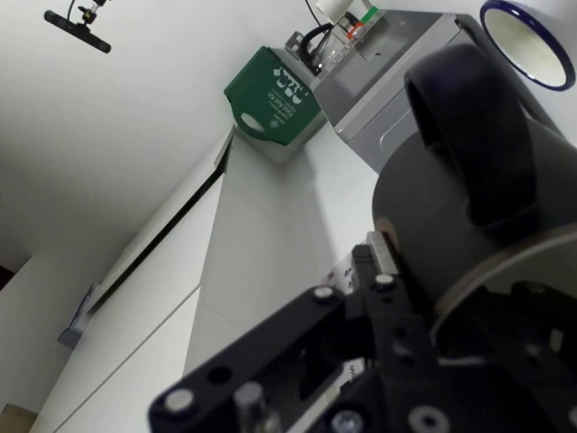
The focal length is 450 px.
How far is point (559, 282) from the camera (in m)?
0.173
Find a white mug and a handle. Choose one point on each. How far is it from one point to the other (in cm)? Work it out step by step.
White mug: pixel (552, 22), depth ≈ 29.3 cm
Handle: pixel (460, 92), depth ≈ 11.3 cm
Difference across the image ≈ 14.8 cm
Depth difference = 29.3 - 11.3 = 18.0 cm
Distance = √(difference across the image² + depth difference²) = √(14.8² + 18.0²) = 23.3 cm
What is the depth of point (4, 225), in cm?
152.3
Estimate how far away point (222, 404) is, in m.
0.084
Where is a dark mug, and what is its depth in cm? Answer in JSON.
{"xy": [502, 210], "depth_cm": 11.8}
